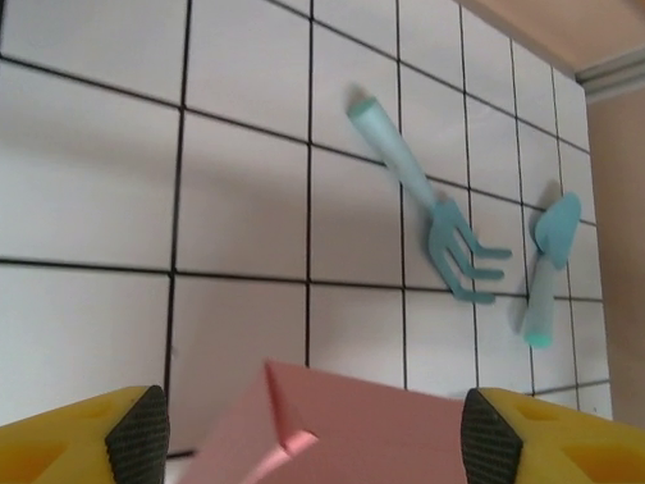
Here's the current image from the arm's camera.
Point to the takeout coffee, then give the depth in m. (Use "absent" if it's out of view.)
absent

From the surface at column 321, row 210, how far is the blue fork at column 443, row 224? [m] Reply in plain English. (Use "absent" if it's out of view.)
Approximately 0.133 metres.

